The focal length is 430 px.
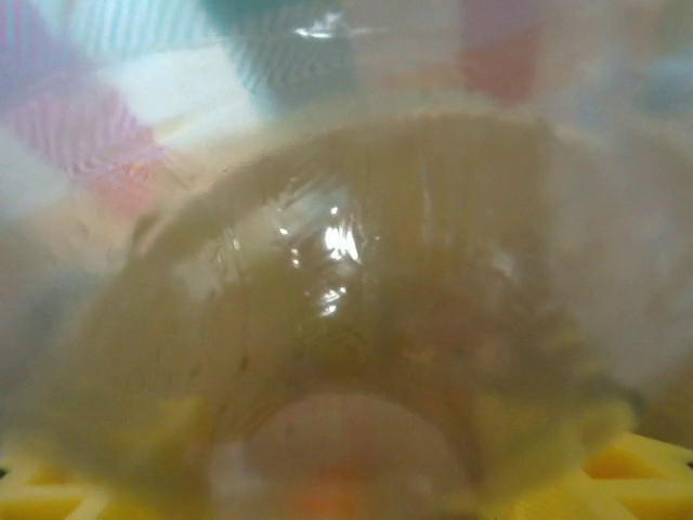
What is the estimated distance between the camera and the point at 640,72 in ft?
1.394

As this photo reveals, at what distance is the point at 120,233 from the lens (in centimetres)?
43.2

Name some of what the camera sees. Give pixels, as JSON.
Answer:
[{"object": "blurred bottle", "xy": [347, 325]}]

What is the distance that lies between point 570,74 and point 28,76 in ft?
1.472

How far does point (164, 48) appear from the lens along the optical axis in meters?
0.287

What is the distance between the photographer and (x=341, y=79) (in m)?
0.345

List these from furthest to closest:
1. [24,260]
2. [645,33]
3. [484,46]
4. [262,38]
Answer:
[24,260] > [645,33] > [484,46] > [262,38]

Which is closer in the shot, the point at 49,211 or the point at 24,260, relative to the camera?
the point at 49,211

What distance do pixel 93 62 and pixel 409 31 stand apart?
22.7cm

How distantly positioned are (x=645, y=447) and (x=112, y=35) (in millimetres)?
334

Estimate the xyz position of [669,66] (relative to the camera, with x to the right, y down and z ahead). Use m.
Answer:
(0.336, -0.198, 0.429)

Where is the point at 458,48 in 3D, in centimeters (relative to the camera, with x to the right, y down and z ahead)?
(9.7, -17.6, 34.8)

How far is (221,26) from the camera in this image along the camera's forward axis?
0.284 m

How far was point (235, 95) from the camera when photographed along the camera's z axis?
0.333 m

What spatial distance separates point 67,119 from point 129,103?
47 millimetres

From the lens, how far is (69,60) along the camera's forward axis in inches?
10.96

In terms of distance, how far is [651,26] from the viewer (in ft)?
1.243

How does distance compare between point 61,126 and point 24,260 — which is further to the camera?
point 24,260
